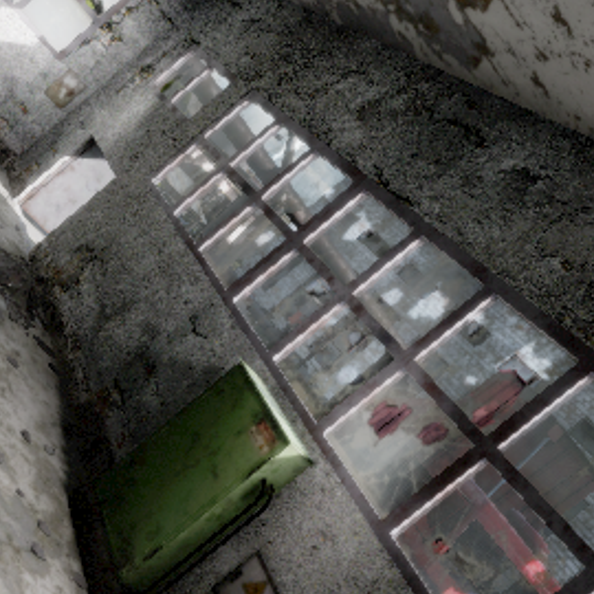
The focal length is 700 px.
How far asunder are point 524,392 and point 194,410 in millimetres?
9199

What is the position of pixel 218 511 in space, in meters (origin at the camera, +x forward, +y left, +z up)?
(6.80, 0.78, -2.06)

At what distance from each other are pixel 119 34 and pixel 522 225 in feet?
37.6

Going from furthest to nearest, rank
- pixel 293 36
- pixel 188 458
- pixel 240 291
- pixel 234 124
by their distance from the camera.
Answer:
pixel 234 124
pixel 293 36
pixel 240 291
pixel 188 458

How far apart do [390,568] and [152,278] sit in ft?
18.8

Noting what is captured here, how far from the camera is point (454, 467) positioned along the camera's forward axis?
6.37 meters

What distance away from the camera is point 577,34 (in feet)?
21.6

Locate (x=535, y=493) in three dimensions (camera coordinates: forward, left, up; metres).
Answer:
(5.91, -1.90, -1.58)

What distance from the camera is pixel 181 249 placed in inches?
408

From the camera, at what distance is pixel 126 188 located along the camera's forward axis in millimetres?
12361

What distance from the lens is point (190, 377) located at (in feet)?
28.4

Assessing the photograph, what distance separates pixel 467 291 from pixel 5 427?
3248 centimetres

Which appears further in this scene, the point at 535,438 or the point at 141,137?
the point at 535,438

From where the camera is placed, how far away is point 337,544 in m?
6.42

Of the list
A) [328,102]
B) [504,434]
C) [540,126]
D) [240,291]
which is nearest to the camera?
[504,434]

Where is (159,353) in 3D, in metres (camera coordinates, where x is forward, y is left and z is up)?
(9.21, 1.85, -0.73)

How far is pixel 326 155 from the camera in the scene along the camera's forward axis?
32.9 ft

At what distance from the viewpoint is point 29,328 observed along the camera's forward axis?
33.7ft

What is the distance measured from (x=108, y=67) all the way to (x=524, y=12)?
11.2 meters

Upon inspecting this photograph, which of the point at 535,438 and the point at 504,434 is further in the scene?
the point at 535,438

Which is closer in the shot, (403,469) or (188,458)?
(188,458)

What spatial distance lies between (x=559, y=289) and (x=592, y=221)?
2.75 feet

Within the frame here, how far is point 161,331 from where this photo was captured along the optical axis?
373 inches
